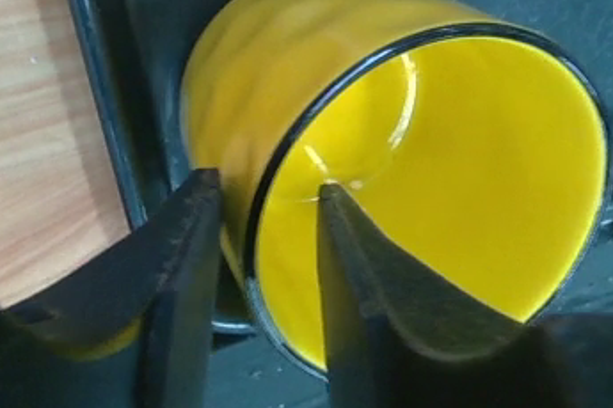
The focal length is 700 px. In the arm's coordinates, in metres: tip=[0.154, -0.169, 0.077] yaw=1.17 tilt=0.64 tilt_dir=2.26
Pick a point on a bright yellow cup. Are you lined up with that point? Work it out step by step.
Bright yellow cup: at (462, 130)
Where the gripper would land, going straight down: (196, 97)
Gap right in the image ≈ 0.064 m
Gap up in the image ≈ 0.000 m
Image right, in the arm's axes = (cos(yaw), sin(yaw)) = (cos(1.17), sin(1.17)) = (0.390, 0.921)
Image up, in the arm's axes = (-sin(yaw), cos(yaw)) = (-0.921, 0.390)
Move = gap right * image right + gap up * image up = 0.064 * (0.390, 0.921) + 0.000 * (-0.921, 0.390) = (0.025, 0.059) m
New position = tip + move = (0.154, -0.169) + (0.025, 0.059) = (0.179, -0.110) m
Length of the move = sqrt(0.025^2 + 0.059^2) = 0.064 m
Lined up (within 0.02 m)? 0.064 >= 0.02, so no
